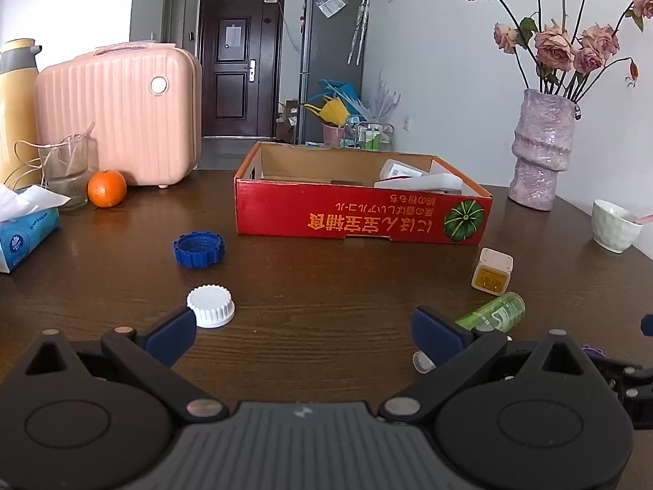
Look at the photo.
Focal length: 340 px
[request] In terms of the image's left and right, which way does the pink suitcase seen at x=139, y=92 go to reach the red cardboard box seen at x=290, y=191?
A: left B: right
[reply] B
[request] Moving the pink suitcase seen at x=139, y=92 toward the red cardboard box seen at x=290, y=191: up or down, as seen in the picture?
A: up B: down
[reply] B
[request] Toward the red cardboard box seen at x=290, y=191, how far does the blue cap seen at x=199, y=248 need to go in each camera direction: left/right, up/down, forward/back?
A: right 94 millimetres, down 62 millimetres and forward 28 millimetres B: right 94 millimetres, up 62 millimetres and forward 28 millimetres C: left 94 millimetres, up 62 millimetres and forward 28 millimetres D: left 94 millimetres, down 62 millimetres and forward 28 millimetres
[reply] B
[request] Would the blue cap seen at x=199, y=248 be narrow enough to fit between fingers spread 41 millimetres apart?
A: No B: Yes
[reply] A
[request] Does sliding the white cap seen at x=212, y=303 across to the pink suitcase seen at x=139, y=92 bring it closer to the camera or take it farther from the camera?
A: farther B: closer
[reply] A
[request] Picture-wise, does getting the white cap seen at x=212, y=303 to the pink suitcase seen at x=139, y=92 require moving it down or up?
A: up B: down
[reply] A
